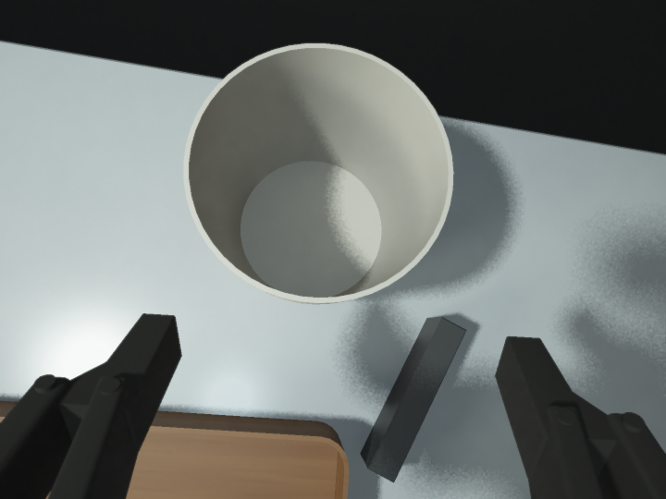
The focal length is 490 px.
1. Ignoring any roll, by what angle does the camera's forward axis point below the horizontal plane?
Around 80°
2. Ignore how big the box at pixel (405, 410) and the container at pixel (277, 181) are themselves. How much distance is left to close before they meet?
Around 4.3 centimetres
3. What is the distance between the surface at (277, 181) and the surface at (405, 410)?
Around 15.1 centimetres
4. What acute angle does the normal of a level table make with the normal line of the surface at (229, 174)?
Around 87°
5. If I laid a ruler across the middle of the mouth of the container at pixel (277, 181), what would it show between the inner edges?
Around 9.7 centimetres
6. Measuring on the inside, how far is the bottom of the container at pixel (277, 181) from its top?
Around 11.4 centimetres
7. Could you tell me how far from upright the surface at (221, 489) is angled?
Around 90°
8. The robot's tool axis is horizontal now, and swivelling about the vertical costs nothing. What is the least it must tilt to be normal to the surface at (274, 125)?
Around 3°
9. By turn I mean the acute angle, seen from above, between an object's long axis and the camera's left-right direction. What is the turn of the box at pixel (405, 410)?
Around 62°
